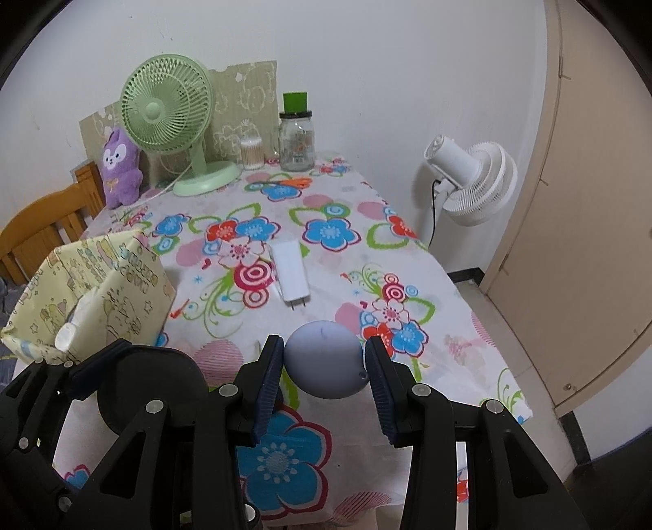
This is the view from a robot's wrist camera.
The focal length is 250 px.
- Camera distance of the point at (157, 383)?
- Estimated at 10.3 cm.
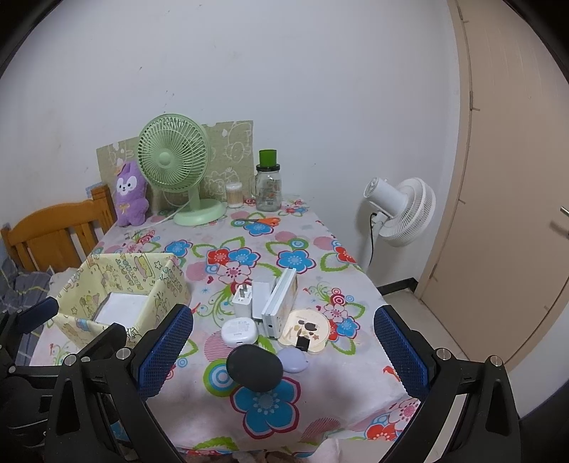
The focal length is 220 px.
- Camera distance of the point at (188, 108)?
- Estimated at 57.0 cm.
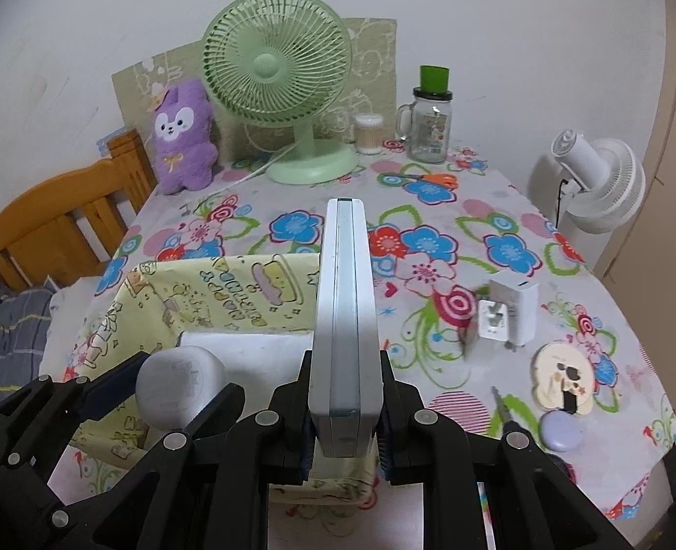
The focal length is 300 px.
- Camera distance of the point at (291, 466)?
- Estimated at 6.5 cm.
